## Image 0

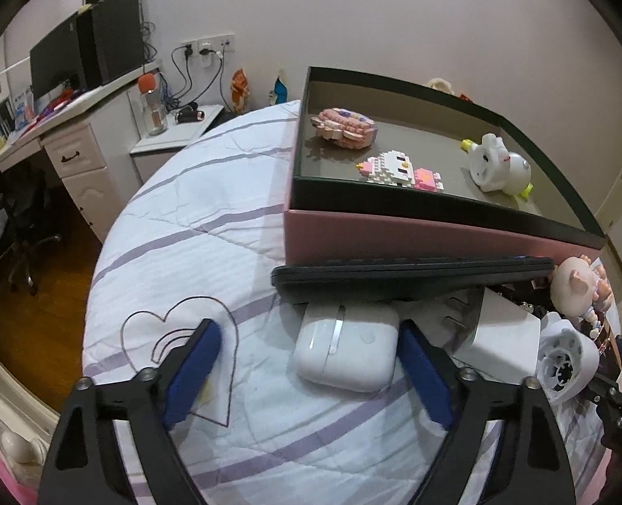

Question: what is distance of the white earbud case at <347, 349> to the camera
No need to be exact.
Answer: 92 mm.

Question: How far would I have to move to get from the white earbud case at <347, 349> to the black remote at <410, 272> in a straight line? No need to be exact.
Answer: 39 mm.

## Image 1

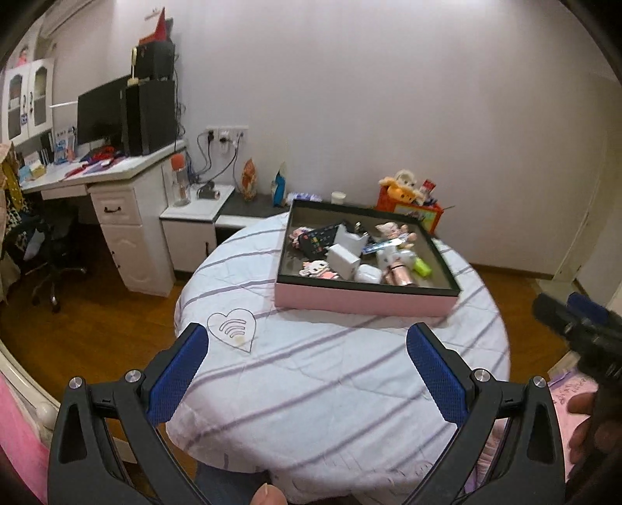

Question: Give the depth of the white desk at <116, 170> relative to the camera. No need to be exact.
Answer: 710 mm.

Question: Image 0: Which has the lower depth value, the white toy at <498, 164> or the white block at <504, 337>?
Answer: The white block.

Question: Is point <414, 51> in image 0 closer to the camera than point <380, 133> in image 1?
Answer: Yes.

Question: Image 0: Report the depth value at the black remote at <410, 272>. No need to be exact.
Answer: 94 mm.

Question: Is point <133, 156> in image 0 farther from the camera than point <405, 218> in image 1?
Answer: Yes.

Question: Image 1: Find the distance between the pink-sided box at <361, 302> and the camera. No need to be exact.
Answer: 321 mm.

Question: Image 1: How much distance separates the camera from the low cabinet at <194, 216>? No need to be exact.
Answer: 1023 mm.

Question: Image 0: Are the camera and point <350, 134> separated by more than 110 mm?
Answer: Yes.

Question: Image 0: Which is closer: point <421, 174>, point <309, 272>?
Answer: Point <309, 272>.

